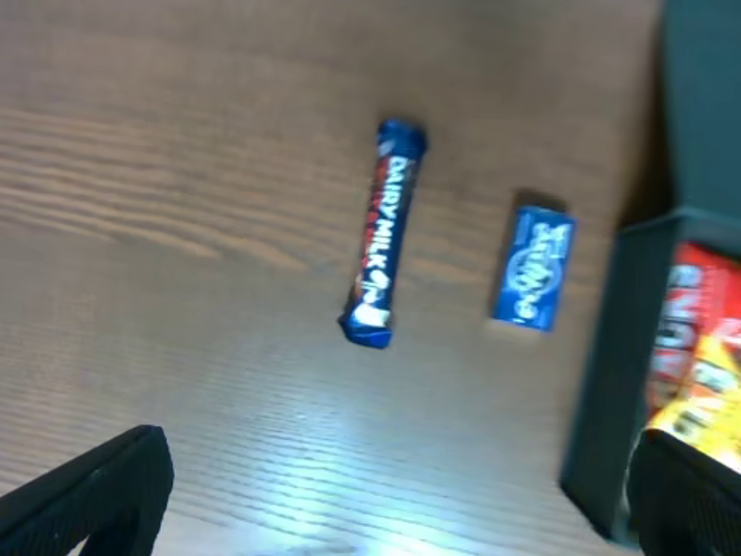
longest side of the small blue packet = 7.9 cm.
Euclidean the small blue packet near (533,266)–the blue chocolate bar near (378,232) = 10.2 cm.
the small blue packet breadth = 3.9 cm.
